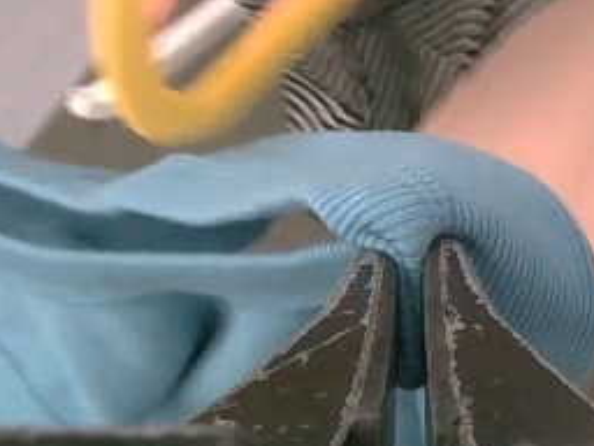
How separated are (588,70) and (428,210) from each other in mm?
482

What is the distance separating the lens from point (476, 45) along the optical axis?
0.613 metres

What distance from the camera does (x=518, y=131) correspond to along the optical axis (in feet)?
1.860

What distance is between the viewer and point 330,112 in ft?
1.953

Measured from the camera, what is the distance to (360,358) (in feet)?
0.315

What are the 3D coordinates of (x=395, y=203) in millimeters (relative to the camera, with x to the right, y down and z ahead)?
(15, -3, 141)

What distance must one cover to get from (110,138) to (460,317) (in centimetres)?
70.3

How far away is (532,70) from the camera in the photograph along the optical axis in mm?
593

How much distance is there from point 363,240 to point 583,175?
425mm

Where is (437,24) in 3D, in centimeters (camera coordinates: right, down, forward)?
(9.6, -13.6, 61.0)

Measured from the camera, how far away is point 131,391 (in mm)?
246

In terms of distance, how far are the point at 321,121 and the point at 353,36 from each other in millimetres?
61

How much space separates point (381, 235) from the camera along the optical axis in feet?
0.454

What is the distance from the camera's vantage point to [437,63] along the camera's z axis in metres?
0.610

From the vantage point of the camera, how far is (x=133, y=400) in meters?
0.247

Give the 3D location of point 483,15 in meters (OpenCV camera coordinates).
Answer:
(0.129, -0.144, 0.613)
